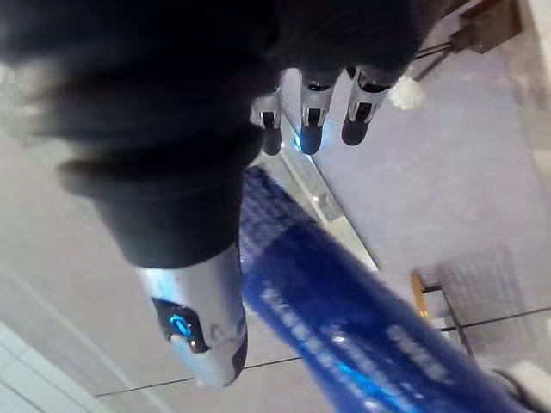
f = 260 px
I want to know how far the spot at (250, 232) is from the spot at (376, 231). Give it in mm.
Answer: 470 mm
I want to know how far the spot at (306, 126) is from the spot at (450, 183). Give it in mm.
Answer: 386 mm
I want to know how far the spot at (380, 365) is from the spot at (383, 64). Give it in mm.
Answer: 94 mm
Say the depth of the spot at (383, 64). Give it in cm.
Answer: 6.4 cm
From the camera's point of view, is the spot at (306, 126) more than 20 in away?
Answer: no
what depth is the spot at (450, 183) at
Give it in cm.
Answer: 45.8 cm
